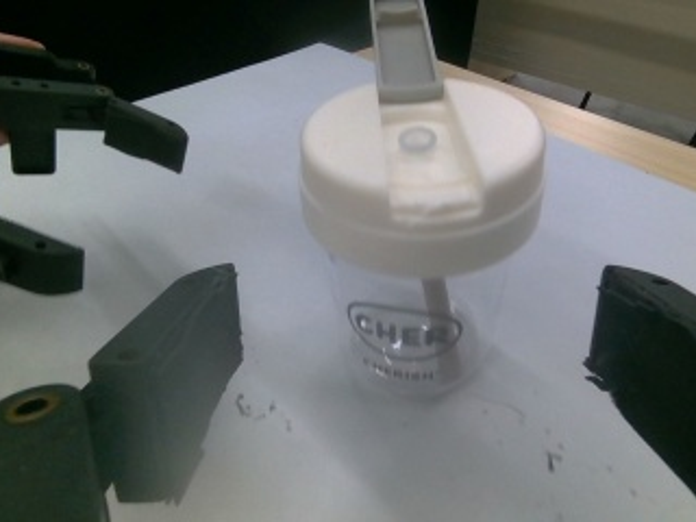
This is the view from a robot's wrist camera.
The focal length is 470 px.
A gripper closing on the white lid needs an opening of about seventy-two millimetres.
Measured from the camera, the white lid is one hundred thirty-two millimetres away.
